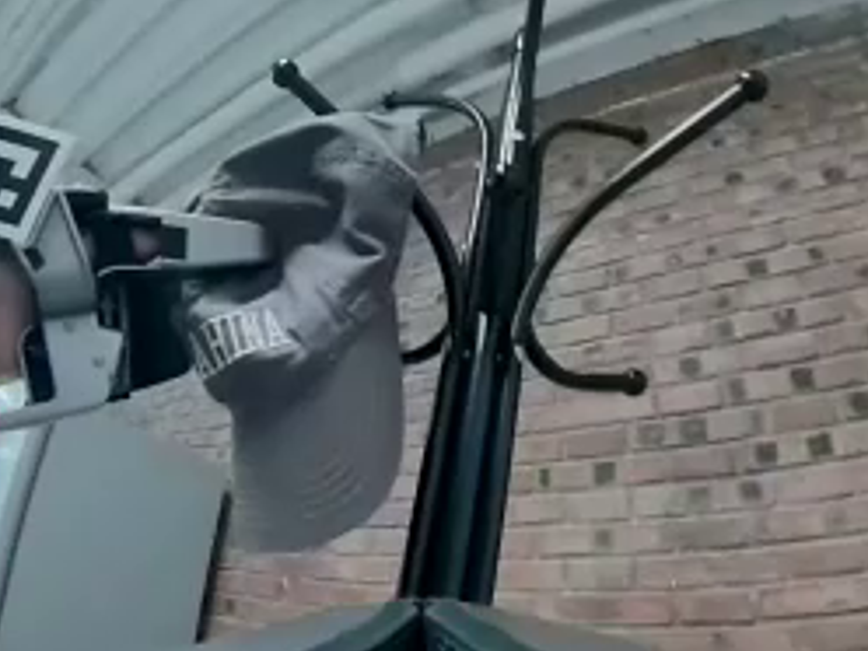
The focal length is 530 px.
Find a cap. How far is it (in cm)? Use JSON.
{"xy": [292, 344], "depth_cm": 26.6}
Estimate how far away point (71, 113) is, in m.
1.99
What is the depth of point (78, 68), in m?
1.78
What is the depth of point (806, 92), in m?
1.00
